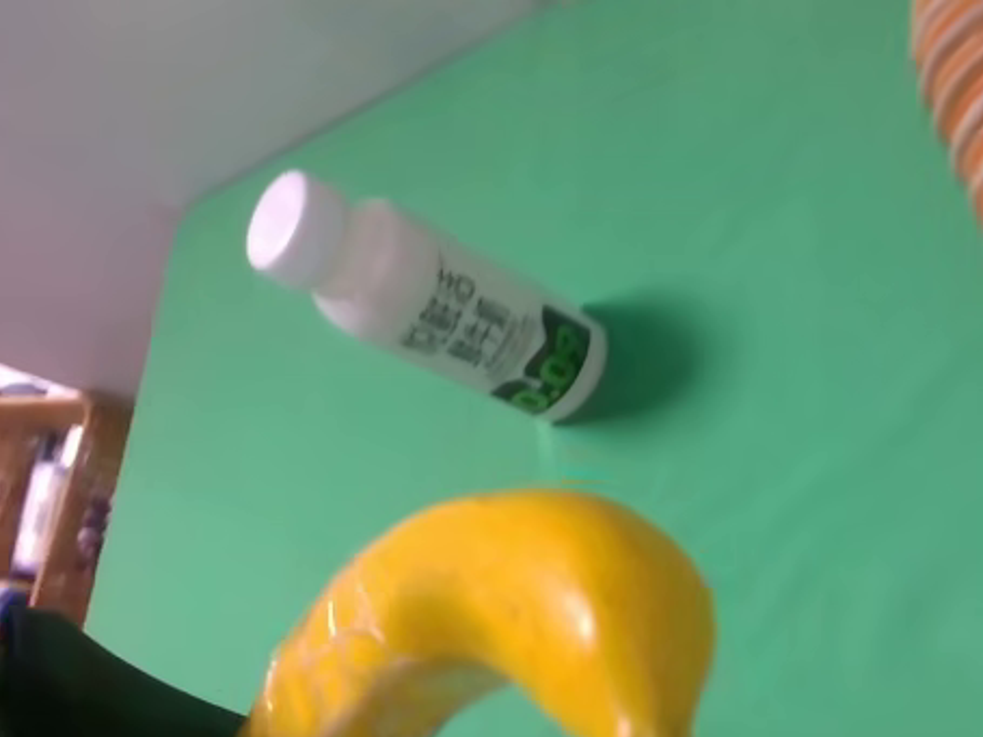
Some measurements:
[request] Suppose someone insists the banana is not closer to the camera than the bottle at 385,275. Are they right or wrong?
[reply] wrong
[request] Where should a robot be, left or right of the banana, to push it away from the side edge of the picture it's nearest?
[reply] left
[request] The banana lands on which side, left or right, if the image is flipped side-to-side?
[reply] right
